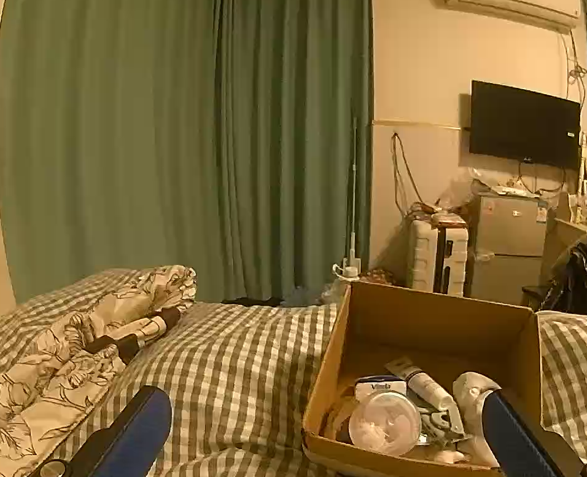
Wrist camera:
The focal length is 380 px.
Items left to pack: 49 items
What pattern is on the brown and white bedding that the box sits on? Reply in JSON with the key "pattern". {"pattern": "checked"}
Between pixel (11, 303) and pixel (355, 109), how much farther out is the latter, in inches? 54.1 in
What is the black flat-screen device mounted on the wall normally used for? It is used for watching programmes and videos.
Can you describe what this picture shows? A bedroom seen from over a bed, with an open box of small items on the bedding, long curtains behind it, and a suitcase, a small fridge and a wall-mounted TV in the background.
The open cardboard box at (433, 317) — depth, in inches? 17.0 in
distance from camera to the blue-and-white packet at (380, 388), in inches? 14.3 in
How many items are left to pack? 49 items
